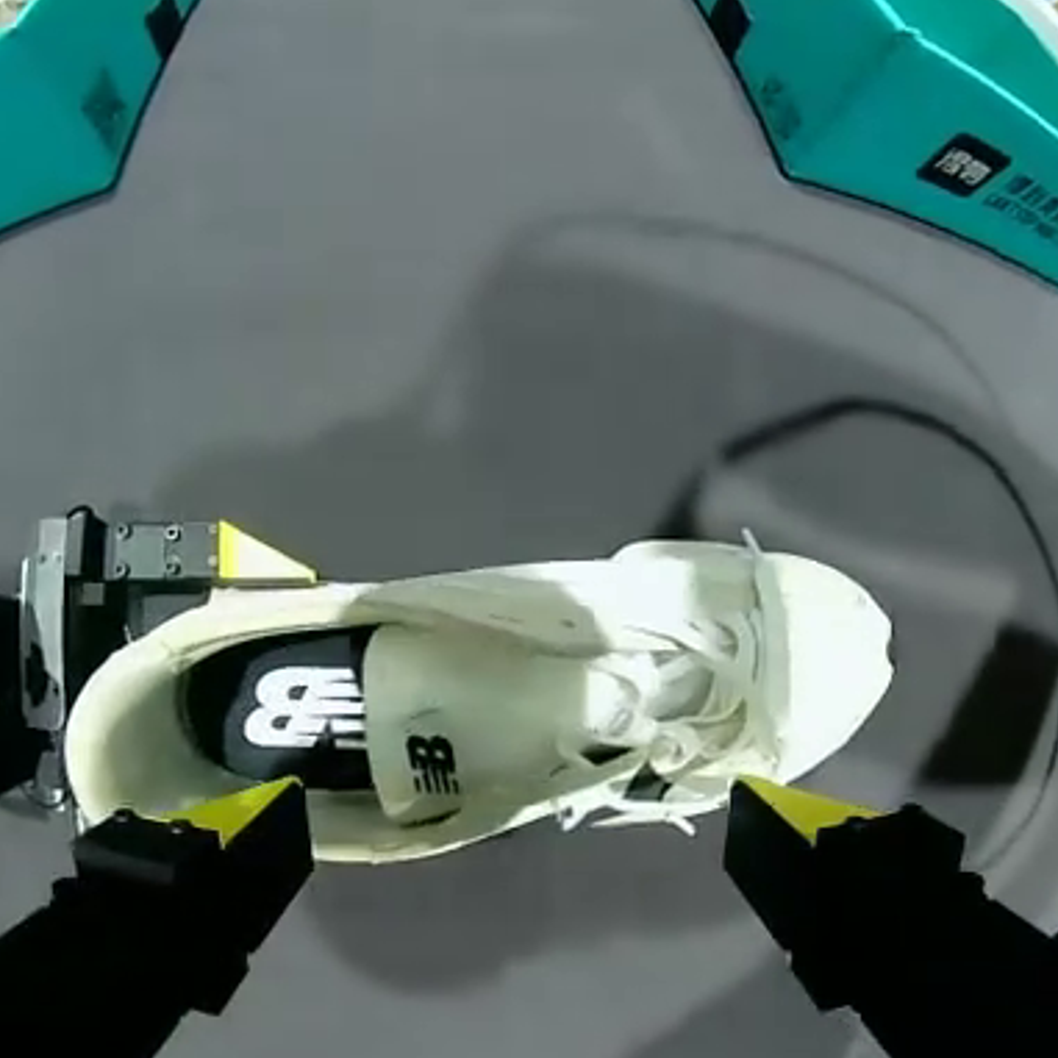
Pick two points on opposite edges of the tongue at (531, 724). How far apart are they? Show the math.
Actual size ≈ 7.2 cm
Edges: (367, 724), (623, 724)
Size in pixels = 623 − 367 = 256 px
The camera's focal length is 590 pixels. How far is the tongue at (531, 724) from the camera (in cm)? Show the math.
Distance from the camera = focal length × actual size / size in pixels = 590 × 7.2 / 256 = 16.6 cm
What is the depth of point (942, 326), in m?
0.281
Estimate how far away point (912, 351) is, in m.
0.275
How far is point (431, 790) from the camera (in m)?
0.153
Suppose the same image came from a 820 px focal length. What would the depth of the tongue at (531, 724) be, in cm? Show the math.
Distance from the camera = focal length × actual size / size in pixels = 820 × 7.2 / 256 = 23.1 cm
